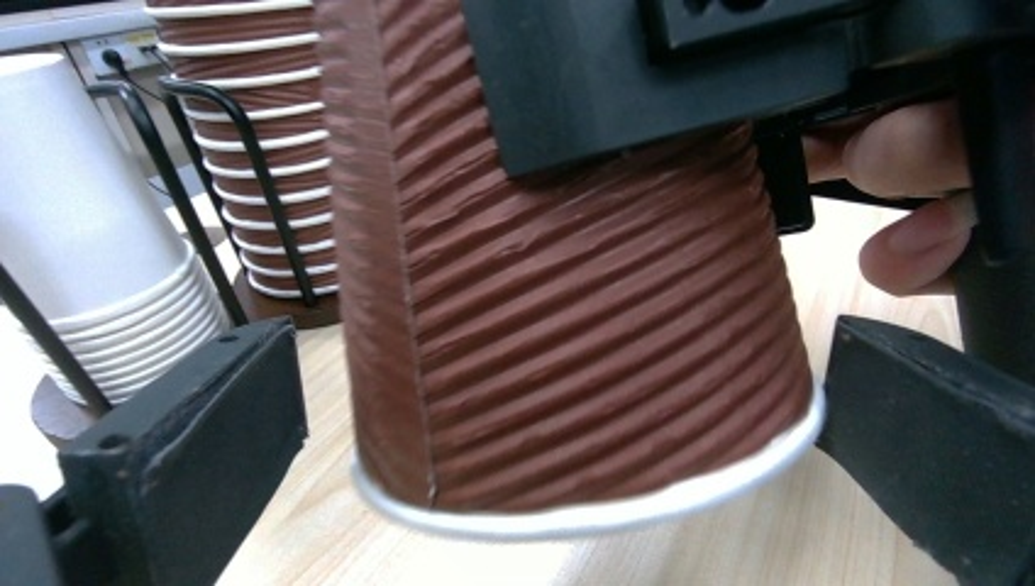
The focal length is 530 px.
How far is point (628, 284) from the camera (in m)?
0.059
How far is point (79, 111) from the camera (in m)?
0.198
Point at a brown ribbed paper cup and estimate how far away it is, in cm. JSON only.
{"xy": [579, 372], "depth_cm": 6.0}
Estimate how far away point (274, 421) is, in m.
0.092
